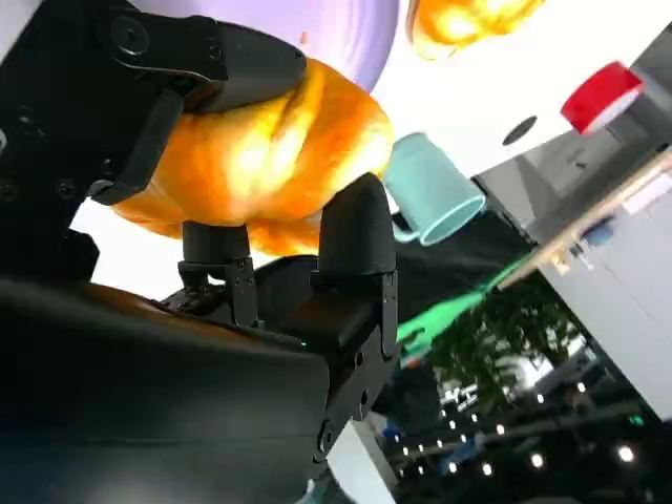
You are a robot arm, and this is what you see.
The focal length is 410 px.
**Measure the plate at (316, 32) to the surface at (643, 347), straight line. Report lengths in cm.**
Around 265.2 cm

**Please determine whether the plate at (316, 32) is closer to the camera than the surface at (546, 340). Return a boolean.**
True

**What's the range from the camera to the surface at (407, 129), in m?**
Around 0.406 m

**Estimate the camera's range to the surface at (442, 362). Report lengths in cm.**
Around 431.0 cm

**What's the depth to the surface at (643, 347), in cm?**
Around 220.1 cm

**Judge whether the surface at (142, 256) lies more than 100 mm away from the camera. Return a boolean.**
True

